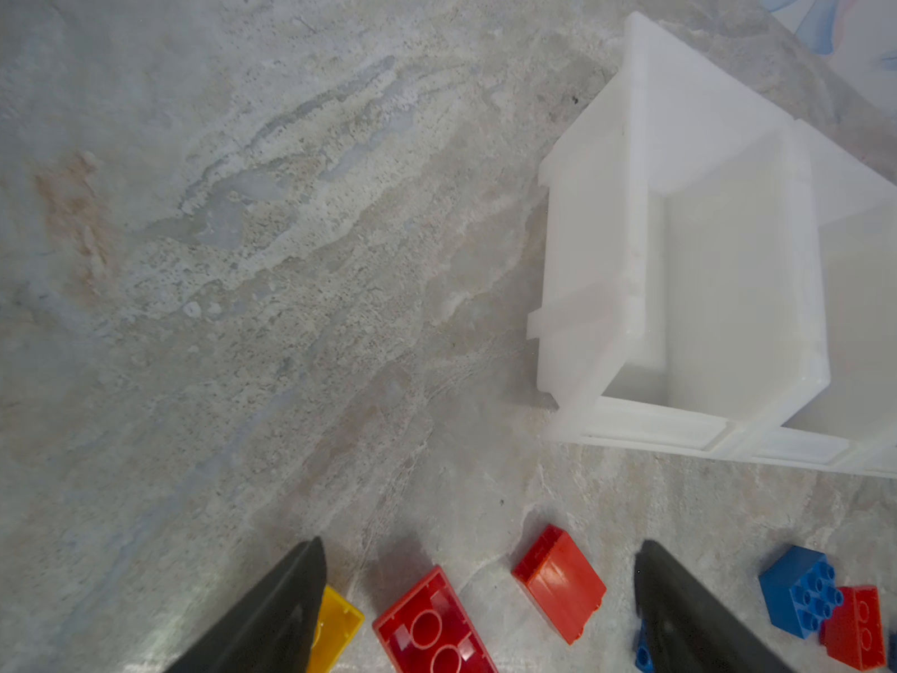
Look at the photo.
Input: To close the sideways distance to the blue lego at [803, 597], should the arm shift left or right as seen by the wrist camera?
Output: right
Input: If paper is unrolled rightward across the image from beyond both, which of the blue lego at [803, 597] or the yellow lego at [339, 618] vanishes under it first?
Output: the yellow lego
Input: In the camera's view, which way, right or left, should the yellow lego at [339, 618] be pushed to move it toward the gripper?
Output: right
